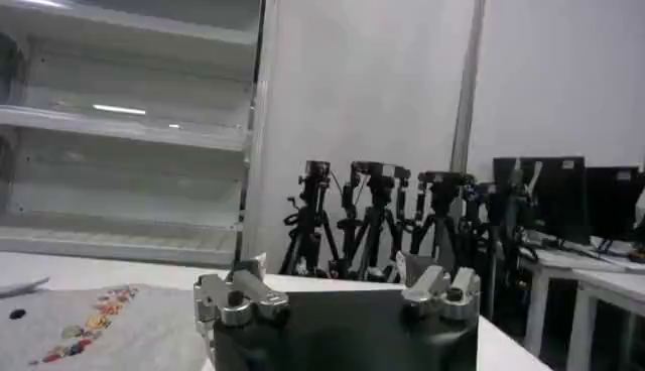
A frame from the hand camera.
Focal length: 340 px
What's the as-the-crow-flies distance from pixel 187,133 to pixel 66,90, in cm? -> 72 centimetres
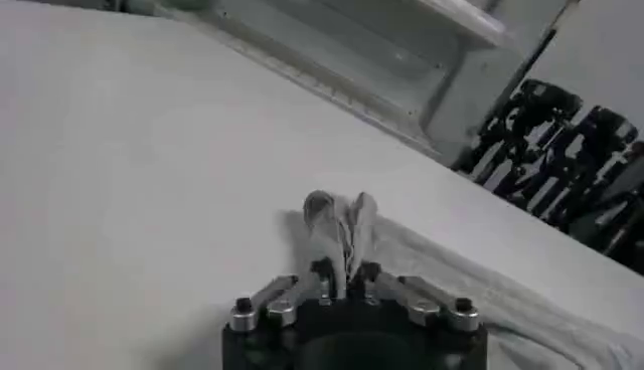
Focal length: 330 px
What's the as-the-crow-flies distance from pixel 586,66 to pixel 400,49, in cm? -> 87 centimetres
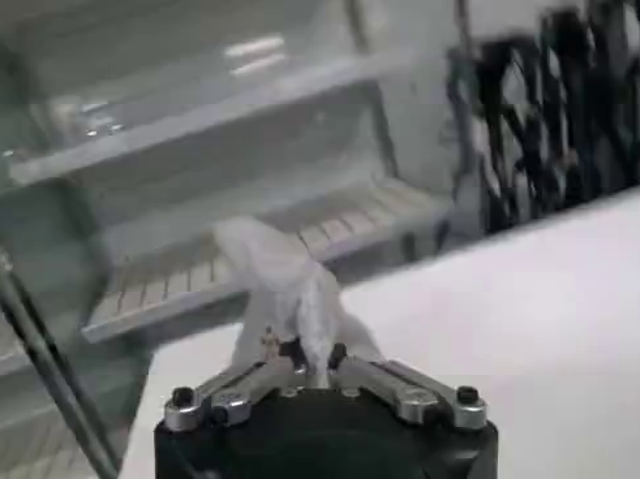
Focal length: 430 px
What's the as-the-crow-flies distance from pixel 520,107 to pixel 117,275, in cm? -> 117 centimetres
